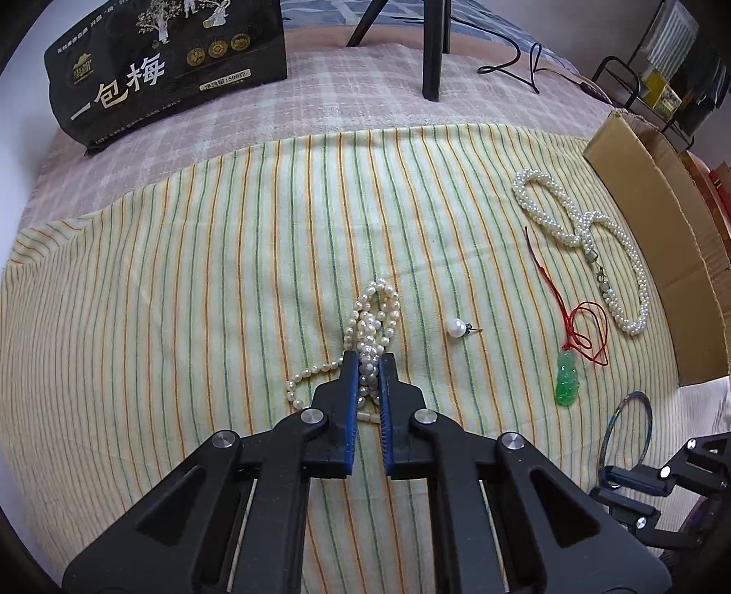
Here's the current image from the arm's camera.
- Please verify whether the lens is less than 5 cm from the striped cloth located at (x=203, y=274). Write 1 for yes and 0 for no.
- 0
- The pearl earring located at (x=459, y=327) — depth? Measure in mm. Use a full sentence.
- From where the picture was taken, the pearl earring located at (x=459, y=327) is about 124 mm away.
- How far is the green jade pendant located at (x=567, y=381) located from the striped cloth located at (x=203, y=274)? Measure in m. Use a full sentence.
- In the real scene, the green jade pendant located at (x=567, y=381) and the striped cloth located at (x=203, y=274) are separated by 0.197 m, point to point.
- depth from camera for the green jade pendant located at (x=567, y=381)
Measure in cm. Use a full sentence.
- The green jade pendant located at (x=567, y=381) sits 11.9 cm from the camera.
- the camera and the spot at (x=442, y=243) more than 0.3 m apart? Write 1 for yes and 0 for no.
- 0
